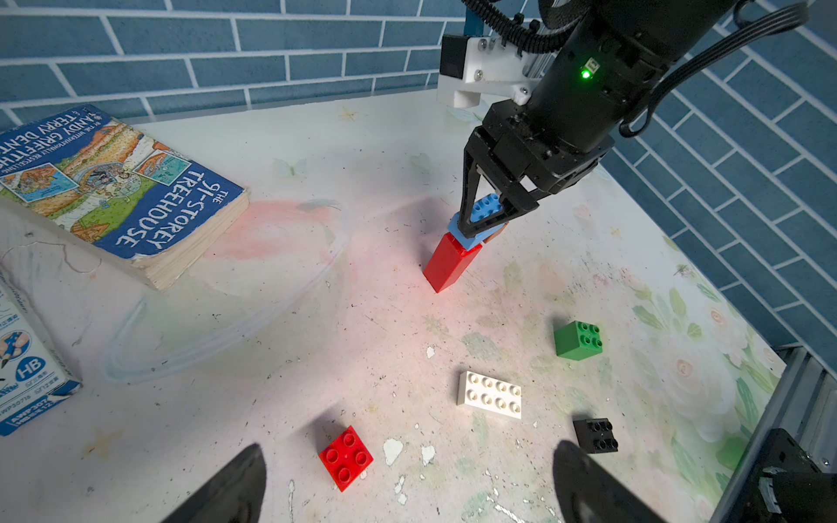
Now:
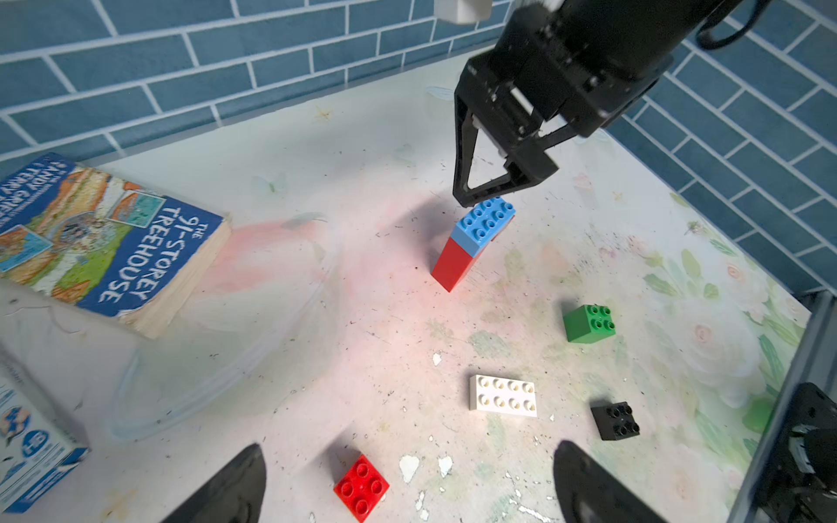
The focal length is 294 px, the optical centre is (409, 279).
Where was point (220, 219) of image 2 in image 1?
[241, 189]
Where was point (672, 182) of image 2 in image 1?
[666, 227]
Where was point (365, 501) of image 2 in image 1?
[348, 470]
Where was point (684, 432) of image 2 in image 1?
[660, 458]
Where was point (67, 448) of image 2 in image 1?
[60, 379]
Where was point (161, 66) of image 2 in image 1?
[206, 45]
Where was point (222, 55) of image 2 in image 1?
[263, 45]
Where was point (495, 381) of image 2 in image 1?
[484, 379]
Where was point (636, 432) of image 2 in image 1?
[614, 448]
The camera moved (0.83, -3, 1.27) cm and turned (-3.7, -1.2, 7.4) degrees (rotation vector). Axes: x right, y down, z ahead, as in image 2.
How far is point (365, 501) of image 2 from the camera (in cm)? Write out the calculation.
Match in image 1: (348, 470)
Lens distortion: small, but non-square pixels can throw off triangulation
Estimated depth ≈ 22.2 cm
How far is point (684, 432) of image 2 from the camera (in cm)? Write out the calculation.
Match in image 1: (660, 458)
Lens distortion: small, but non-square pixels can throw off triangulation
Estimated depth ≈ 33.7 cm
